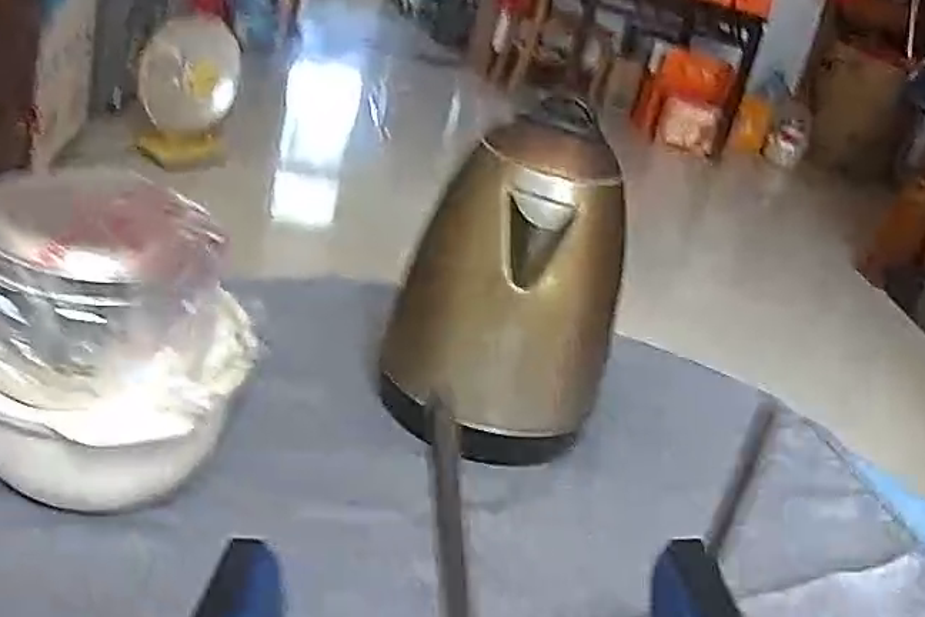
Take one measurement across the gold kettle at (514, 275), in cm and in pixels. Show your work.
Real span ≈ 13.6 cm
Edges: (417, 245), (615, 306)
Apparent span = √((615 − 417)² + (306 − 245)²) = 207 px
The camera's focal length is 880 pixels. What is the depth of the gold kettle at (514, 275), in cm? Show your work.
Distance = focal length × real span ÷ apparent span = 880 × 13.6 ÷ 207 = 57.8 cm
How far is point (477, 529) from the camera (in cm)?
52.4
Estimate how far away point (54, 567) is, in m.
0.410
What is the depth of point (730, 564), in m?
0.539
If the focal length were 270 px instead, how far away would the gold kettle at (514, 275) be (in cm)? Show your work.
Distance = focal length × real span ÷ apparent span = 270 × 13.6 ÷ 207 = 17.7 cm
